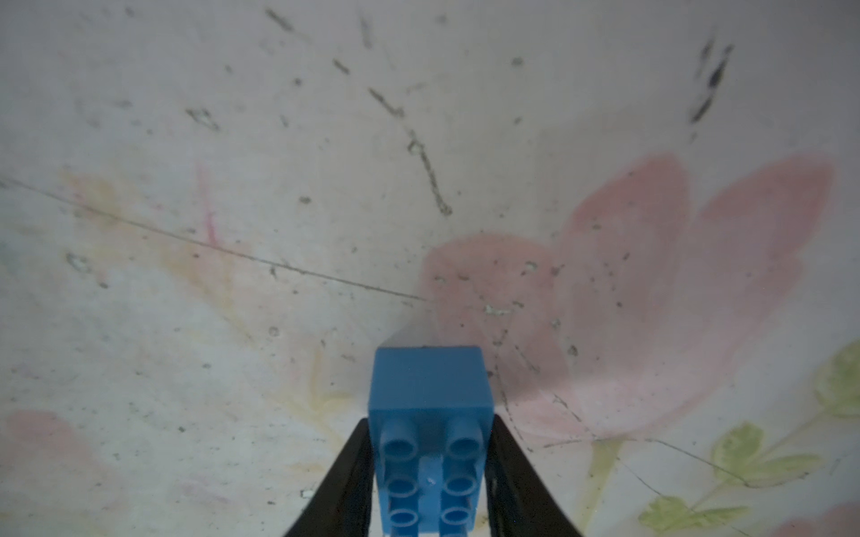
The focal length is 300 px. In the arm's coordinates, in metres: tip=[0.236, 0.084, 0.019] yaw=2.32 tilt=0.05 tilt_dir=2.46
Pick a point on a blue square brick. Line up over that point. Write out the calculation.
Blue square brick: pixel (431, 398)
Going straight down, the gripper lands at: (427, 434)
Error right in the picture ≈ 0.001 m
Error up in the picture ≈ 0.024 m
Picture right, in the arm's axes = (cos(yaw), sin(yaw)) = (cos(2.32), sin(2.32)) = (-0.681, 0.732)
Picture up, in the arm's axes = (-sin(yaw), cos(yaw)) = (-0.732, -0.681)
Move = error right · picture right + error up · picture up = 0.001 · (-0.681, 0.732) + 0.024 · (-0.732, -0.681) = (-0.018, -0.016) m
New position = tip + move = (0.236, 0.084) + (-0.018, -0.016) = (0.218, 0.068) m
Distance to move = √((-0.018)² + (-0.016)²) = 0.024 m
Lined up already (within 0.02 m)? 0.024 ≥ 0.02, so no
